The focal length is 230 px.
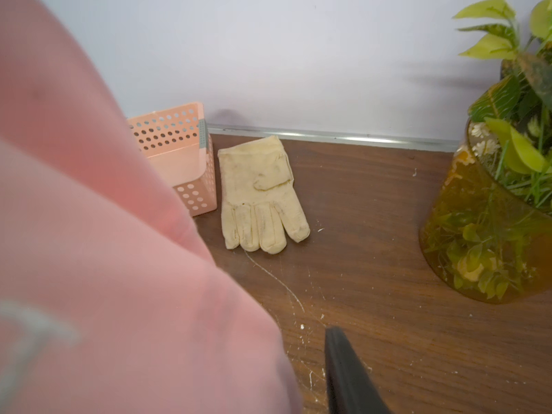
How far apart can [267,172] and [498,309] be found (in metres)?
0.38

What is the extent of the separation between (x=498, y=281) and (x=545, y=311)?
107 millimetres

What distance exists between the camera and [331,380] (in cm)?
6.6

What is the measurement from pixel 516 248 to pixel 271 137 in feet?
1.34

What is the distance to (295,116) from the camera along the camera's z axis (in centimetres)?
47.1

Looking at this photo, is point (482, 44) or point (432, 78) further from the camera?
point (432, 78)

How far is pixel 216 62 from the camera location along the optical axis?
44.2 cm

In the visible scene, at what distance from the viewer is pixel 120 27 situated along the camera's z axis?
1.467 feet

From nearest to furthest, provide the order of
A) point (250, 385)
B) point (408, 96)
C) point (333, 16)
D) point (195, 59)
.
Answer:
point (250, 385) < point (333, 16) < point (408, 96) < point (195, 59)

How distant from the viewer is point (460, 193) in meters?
0.22

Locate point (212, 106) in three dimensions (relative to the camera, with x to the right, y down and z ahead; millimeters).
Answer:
(-137, -205, 520)

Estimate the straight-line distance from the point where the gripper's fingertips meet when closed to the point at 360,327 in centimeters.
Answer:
22.5

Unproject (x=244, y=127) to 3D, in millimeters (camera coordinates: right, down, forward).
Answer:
(-69, -169, 534)

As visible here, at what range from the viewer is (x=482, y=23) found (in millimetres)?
275

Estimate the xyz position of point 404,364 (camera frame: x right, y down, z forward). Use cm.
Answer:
(14.6, 16.6, 25.1)

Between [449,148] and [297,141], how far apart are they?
0.28 meters

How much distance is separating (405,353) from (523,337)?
0.14m

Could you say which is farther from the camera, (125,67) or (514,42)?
(125,67)

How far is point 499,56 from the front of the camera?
18.7 cm

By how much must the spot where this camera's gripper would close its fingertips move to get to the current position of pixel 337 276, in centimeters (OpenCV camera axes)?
(8.0, 3.9, 22.3)

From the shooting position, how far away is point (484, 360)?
24.1 cm

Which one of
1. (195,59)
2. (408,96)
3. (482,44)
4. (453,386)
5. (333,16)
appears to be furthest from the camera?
(195,59)

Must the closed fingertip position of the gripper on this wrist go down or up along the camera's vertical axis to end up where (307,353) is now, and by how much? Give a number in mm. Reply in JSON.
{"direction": "down", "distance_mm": 111}

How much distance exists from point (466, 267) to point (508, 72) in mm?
182

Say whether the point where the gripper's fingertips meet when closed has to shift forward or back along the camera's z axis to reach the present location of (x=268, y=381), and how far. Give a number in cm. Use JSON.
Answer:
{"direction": "back", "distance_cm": 3.0}

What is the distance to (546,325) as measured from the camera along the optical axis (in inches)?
9.78

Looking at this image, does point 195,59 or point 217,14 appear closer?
point 217,14
